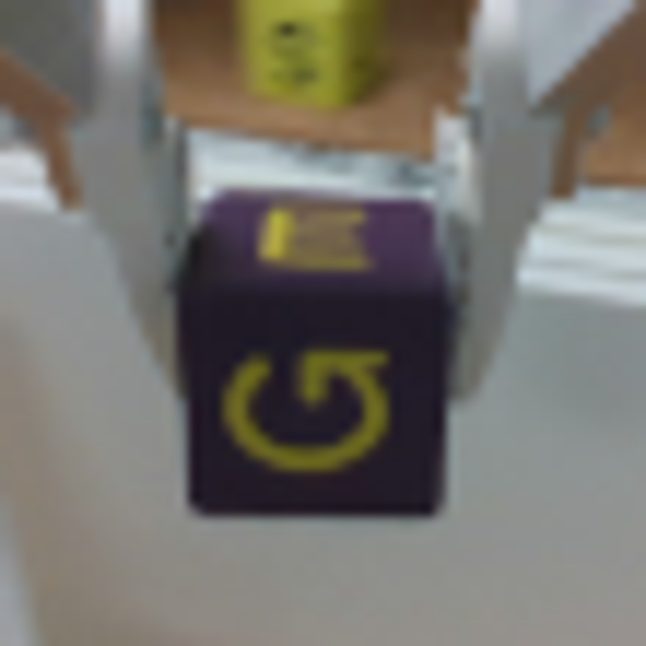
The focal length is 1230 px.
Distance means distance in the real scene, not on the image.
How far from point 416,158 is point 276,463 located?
223 mm

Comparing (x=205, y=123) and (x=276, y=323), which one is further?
(x=205, y=123)

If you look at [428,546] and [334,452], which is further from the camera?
[428,546]

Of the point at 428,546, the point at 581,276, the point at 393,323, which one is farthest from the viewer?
the point at 428,546

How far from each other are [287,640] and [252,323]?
0.317m

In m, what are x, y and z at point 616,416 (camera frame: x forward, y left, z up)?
(0.355, -0.085, -0.027)

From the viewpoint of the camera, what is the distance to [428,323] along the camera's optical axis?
0.551 ft

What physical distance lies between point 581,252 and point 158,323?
0.661ft

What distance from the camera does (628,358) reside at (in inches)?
13.51

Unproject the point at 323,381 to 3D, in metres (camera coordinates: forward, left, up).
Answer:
(0.174, 0.000, -0.008)

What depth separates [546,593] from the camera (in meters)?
0.403

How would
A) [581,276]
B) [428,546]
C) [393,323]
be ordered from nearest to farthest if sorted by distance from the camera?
[393,323] < [581,276] < [428,546]

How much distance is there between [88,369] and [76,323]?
0.019 meters

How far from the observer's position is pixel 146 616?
0.484 m

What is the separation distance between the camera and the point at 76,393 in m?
0.429

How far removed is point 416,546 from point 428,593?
0.021 meters

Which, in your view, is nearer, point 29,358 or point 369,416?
point 369,416

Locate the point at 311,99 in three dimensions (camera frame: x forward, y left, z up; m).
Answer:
(0.423, 0.004, 0.076)

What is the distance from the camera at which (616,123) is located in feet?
1.360

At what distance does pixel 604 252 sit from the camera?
34.9 cm

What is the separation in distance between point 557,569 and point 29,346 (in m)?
0.191

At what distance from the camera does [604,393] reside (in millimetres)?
352

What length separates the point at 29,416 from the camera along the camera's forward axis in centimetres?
44.3
